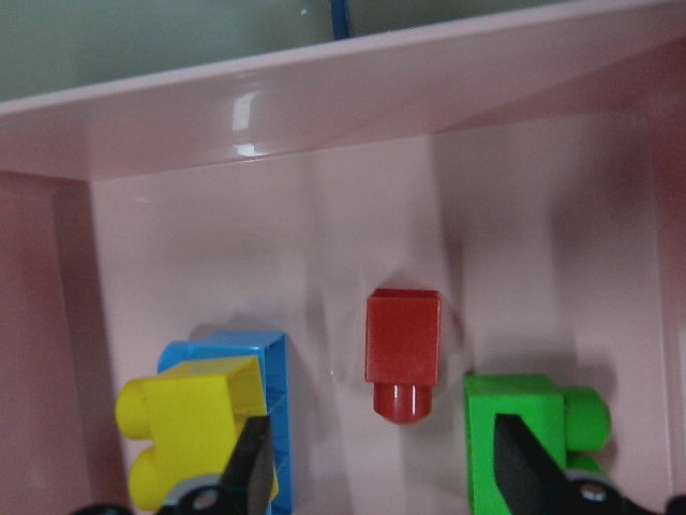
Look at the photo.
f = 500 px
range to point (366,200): 24 centimeters.
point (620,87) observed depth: 19 centimeters.
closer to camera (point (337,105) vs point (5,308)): Point (337,105).
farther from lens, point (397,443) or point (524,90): Point (397,443).
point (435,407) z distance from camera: 24 centimeters.
